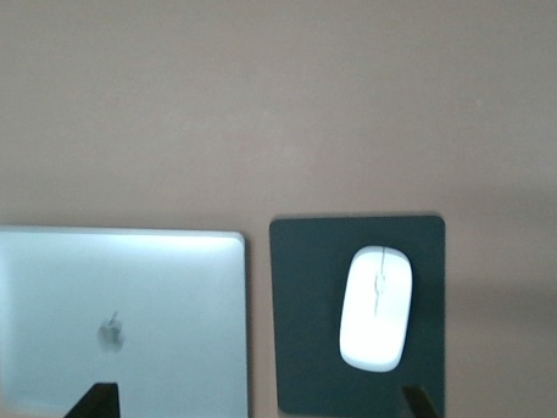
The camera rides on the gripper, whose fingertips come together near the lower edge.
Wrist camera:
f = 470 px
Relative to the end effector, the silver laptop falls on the left.
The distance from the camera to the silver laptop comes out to 50 cm.
